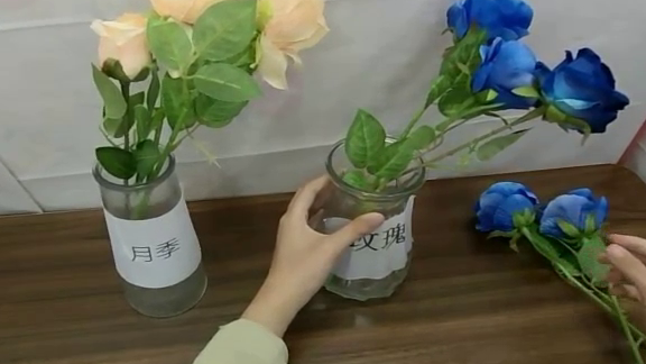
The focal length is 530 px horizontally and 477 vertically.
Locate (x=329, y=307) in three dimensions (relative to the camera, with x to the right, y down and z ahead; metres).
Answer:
(0.006, 0.148, 0.573)

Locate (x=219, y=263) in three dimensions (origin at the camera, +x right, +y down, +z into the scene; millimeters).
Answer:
(-121, 104, 610)

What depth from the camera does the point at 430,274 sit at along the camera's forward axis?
2.004 feet

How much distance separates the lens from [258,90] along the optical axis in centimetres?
41.4

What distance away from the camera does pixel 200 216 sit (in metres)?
0.657

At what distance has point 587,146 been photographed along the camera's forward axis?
0.735 metres

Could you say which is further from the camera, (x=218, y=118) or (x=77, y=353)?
(x=77, y=353)

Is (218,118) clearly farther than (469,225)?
No

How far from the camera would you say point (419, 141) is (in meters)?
0.469

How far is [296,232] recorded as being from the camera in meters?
0.485

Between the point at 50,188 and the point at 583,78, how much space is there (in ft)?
1.870

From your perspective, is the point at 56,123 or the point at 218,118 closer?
the point at 218,118

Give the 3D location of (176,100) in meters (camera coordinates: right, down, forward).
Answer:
(-0.118, -0.073, 0.417)

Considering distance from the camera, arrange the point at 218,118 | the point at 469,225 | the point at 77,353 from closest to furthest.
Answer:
1. the point at 218,118
2. the point at 77,353
3. the point at 469,225

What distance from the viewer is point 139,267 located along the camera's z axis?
47.7 cm

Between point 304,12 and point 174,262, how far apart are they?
0.902 ft

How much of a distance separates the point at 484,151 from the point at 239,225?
32.9cm

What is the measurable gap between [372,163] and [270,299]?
16.3cm

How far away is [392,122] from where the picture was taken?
63.3 cm

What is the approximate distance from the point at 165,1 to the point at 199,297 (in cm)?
33.9

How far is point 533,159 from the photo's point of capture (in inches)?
29.15

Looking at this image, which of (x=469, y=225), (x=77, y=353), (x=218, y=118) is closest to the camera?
(x=218, y=118)

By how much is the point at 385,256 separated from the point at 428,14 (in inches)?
10.61
